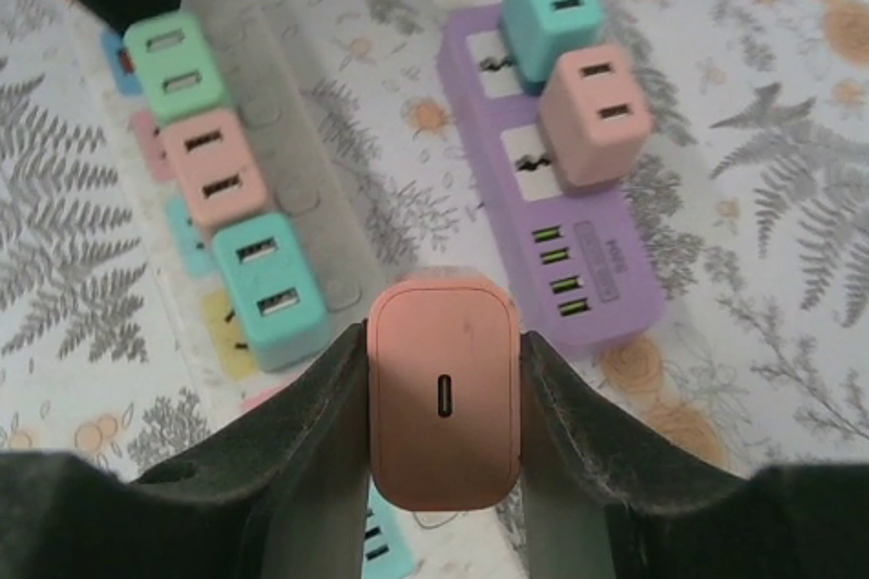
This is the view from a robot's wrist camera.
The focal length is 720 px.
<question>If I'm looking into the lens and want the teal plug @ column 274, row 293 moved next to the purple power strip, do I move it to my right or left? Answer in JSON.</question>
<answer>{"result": "left"}</answer>
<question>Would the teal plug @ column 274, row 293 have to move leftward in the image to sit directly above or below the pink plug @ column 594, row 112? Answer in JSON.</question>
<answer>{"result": "no"}</answer>
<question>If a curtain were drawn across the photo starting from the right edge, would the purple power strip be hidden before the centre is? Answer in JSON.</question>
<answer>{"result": "yes"}</answer>
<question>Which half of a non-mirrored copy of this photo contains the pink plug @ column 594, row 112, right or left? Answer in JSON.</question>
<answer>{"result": "right"}</answer>
